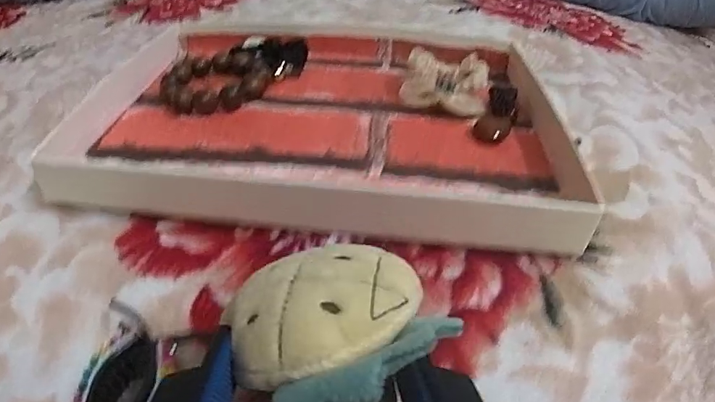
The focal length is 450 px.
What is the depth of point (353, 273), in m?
0.11
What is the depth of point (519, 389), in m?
0.16
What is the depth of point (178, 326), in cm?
19.1
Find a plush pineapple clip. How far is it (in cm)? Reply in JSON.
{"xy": [322, 324], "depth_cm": 10.1}
